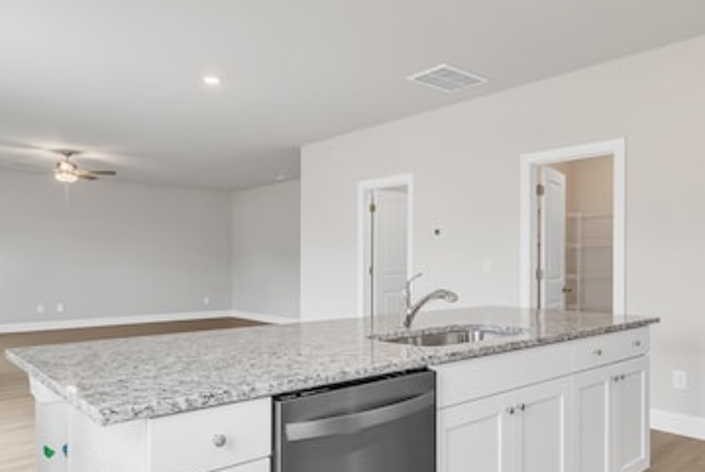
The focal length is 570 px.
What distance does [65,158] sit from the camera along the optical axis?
25.0 feet

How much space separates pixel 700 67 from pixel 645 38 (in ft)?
1.36

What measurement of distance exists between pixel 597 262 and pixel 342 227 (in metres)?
3.27

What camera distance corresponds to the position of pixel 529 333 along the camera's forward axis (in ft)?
7.79

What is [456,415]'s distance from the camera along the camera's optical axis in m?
1.86

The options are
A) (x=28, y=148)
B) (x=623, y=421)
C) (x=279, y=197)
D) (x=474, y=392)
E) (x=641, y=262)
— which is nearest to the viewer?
(x=474, y=392)

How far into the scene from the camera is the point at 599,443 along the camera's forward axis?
2.54m

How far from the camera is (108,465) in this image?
4.34 feet

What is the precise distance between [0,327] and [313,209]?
5773 millimetres

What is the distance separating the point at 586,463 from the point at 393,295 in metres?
4.25

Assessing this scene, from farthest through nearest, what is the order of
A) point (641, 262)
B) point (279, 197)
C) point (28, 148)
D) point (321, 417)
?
1. point (279, 197)
2. point (28, 148)
3. point (641, 262)
4. point (321, 417)

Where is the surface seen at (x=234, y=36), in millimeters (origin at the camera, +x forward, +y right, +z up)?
(3832, -771, 1297)

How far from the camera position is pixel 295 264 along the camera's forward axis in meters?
10.3

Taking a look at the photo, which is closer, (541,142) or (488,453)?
(488,453)

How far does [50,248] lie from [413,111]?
7010 mm

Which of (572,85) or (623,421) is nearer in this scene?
(623,421)

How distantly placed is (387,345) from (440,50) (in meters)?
2.70

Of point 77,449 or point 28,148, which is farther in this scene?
point 28,148

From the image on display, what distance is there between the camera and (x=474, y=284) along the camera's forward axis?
5.19 meters

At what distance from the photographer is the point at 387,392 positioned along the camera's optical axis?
5.34 ft

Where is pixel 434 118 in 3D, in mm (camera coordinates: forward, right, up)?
(5666, 812, 1128)

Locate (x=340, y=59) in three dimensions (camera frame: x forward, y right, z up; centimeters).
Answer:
(428, -8, 128)

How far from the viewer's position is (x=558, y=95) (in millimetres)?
4612
